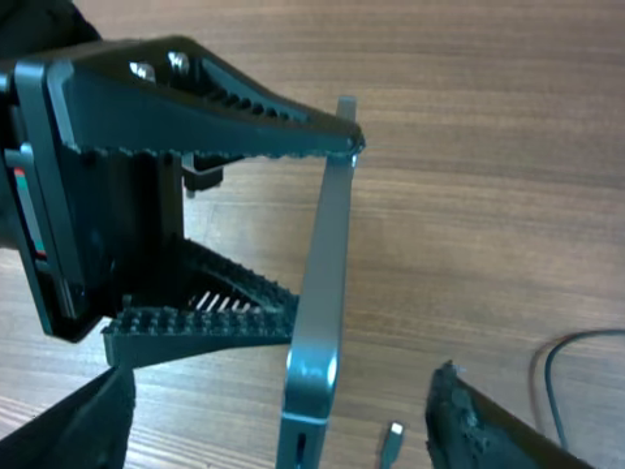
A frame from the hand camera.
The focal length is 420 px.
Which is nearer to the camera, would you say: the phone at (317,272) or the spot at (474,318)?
the phone at (317,272)
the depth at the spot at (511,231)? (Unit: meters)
0.396 m
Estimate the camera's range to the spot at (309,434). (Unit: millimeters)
72 mm
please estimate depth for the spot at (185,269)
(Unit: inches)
7.3 in
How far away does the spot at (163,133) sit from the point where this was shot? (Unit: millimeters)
112 mm
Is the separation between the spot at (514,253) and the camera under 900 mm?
yes
